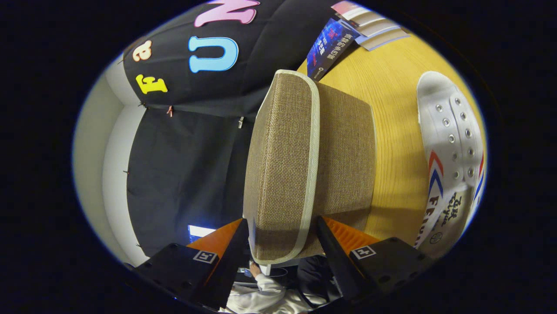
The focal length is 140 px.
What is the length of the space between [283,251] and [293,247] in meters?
0.013

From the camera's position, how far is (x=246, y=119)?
3.891 ft

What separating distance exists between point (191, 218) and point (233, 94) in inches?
46.95

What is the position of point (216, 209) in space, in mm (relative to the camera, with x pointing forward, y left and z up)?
(1016, 529, -436)

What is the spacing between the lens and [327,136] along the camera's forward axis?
0.158 metres

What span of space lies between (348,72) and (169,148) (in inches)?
52.72

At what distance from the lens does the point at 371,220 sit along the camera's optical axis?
0.180 metres

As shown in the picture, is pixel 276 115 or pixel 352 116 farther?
pixel 352 116

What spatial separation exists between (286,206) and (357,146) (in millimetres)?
131

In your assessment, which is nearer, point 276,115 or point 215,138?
point 276,115

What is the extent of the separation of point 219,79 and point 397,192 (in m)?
1.073

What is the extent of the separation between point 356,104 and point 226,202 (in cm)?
113.7

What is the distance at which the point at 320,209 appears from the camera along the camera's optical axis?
0.151 metres

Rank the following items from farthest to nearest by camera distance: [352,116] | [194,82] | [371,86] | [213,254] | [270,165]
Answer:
[194,82], [371,86], [352,116], [270,165], [213,254]

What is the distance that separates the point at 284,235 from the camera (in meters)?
0.126

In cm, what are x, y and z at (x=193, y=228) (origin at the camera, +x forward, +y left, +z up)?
(79.5, 65.5, -55.8)

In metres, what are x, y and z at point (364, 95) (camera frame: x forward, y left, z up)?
(0.224, -0.167, 0.156)

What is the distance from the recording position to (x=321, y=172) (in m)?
0.153

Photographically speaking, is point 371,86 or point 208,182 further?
point 208,182

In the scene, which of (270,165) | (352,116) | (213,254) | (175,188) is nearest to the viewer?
(213,254)

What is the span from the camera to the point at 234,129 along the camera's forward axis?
115.0 centimetres

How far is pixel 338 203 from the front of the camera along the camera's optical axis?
160 millimetres

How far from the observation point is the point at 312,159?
5.43 inches
